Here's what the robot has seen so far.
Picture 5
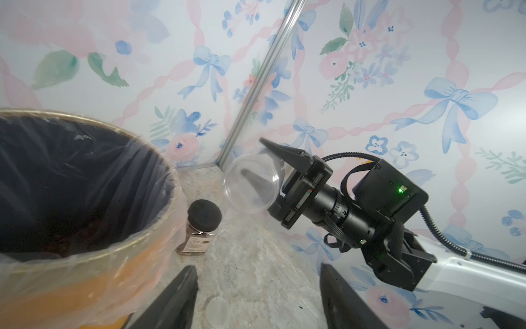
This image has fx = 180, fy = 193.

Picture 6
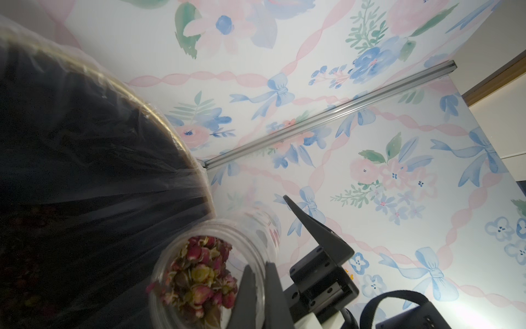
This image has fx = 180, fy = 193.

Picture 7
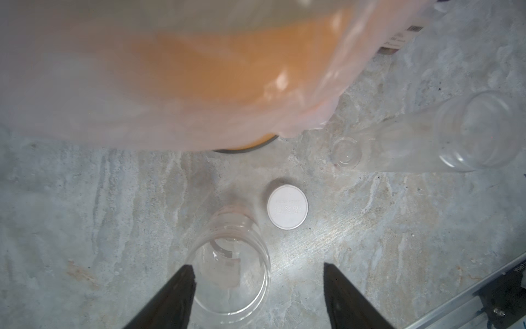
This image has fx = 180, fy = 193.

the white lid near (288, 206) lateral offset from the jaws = 1.7 inches right
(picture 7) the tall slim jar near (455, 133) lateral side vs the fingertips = right
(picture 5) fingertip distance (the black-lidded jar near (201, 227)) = 14.4 inches
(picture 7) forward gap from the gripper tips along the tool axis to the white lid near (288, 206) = 6.3 inches
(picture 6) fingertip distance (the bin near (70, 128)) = 7.2 inches
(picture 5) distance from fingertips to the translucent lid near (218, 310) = 16.6 inches
